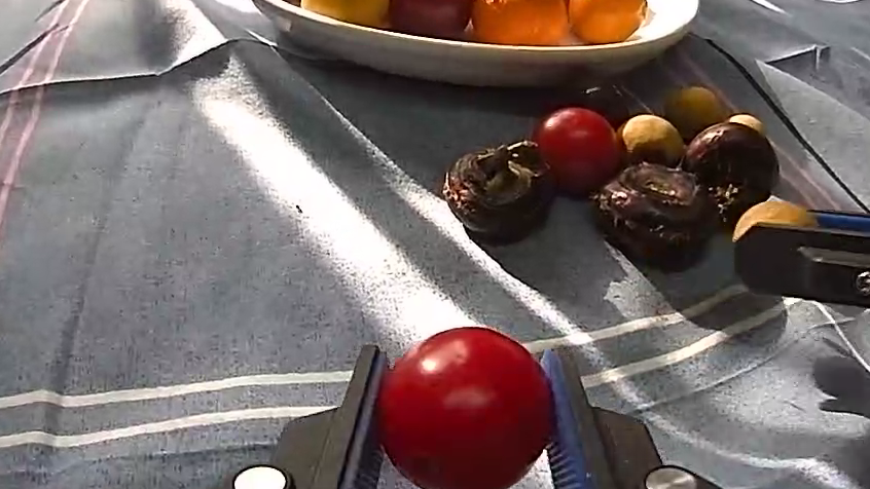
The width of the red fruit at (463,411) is 3.0 centimetres.
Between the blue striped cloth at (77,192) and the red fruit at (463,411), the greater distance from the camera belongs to the blue striped cloth.
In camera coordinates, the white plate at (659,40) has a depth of 26.2 centimetres.
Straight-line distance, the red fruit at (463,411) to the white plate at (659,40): 21.5 centimetres.
